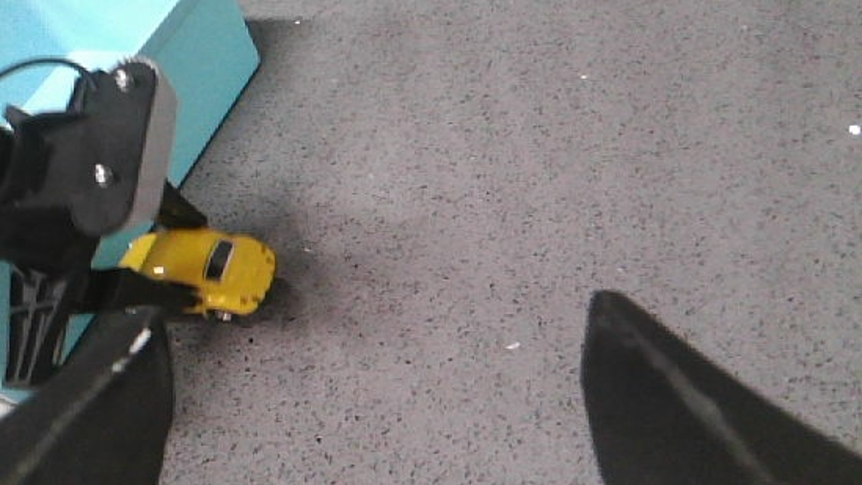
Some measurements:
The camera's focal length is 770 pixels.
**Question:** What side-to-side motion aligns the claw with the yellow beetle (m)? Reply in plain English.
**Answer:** Estimate: 0.082 m left.

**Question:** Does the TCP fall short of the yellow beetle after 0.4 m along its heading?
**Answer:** no

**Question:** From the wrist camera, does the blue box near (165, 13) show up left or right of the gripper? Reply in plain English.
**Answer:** left

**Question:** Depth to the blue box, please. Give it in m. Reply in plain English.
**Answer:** 0.514 m or so.

